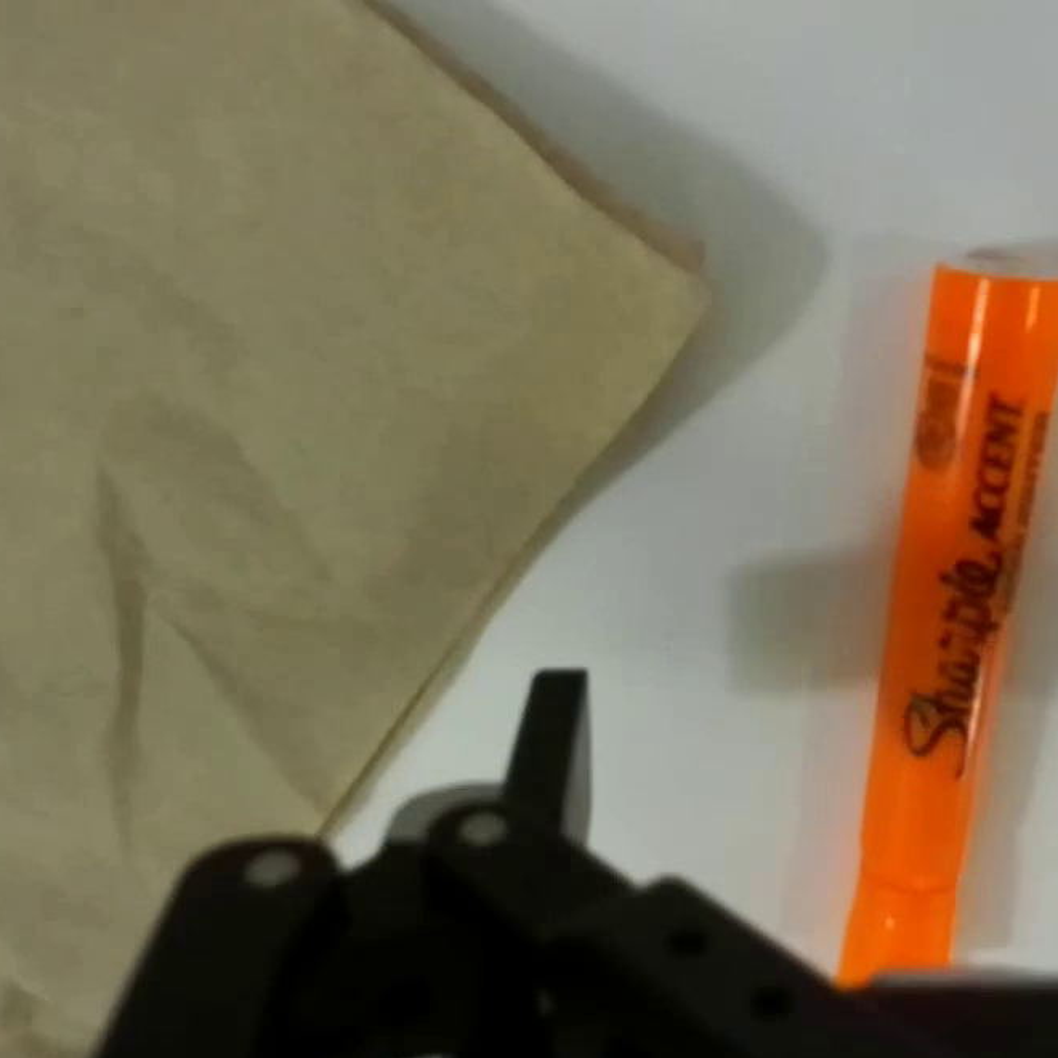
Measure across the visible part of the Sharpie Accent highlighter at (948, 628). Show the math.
True size ≈ 1.6 cm
Endpoints: (886, 620), (1005, 637)
Size in pixels = √((1005 - 886)² + (637 - 620)²) = 120 px
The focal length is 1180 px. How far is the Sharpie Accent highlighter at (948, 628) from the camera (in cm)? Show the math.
Depth = focal length × true size / size in pixels = 1180 × 1.6 / 120 = 15.7 cm
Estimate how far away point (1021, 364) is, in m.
0.150
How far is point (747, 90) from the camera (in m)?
0.152
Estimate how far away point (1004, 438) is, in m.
0.153
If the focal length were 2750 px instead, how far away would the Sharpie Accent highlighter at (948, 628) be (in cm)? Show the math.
Depth = focal length × true size / size in pixels = 2750 × 1.6 / 120 = 36.7 cm
